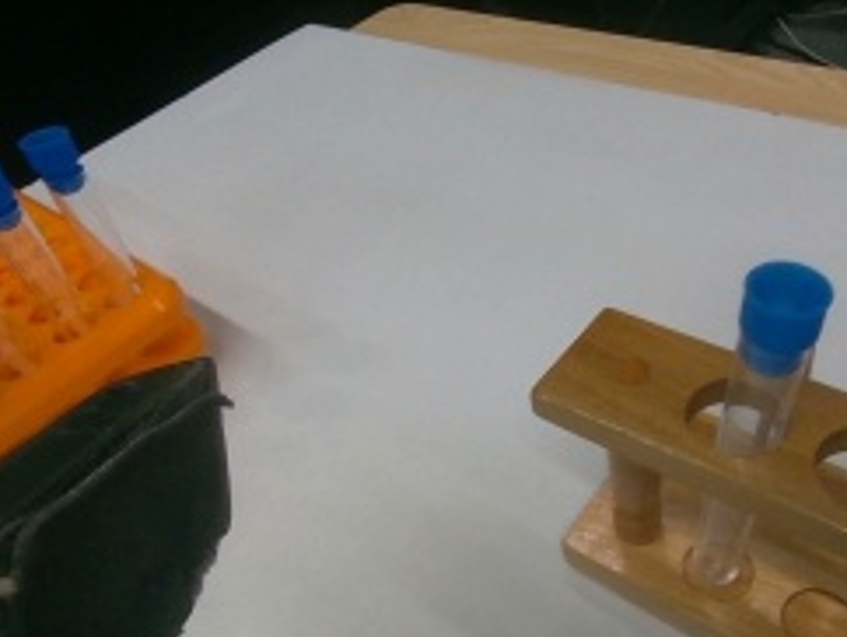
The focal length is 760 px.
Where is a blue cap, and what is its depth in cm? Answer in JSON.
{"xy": [789, 292], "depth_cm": 14.3}
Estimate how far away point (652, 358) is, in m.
0.185
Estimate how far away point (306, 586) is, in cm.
25.4
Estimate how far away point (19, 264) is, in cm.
26.9
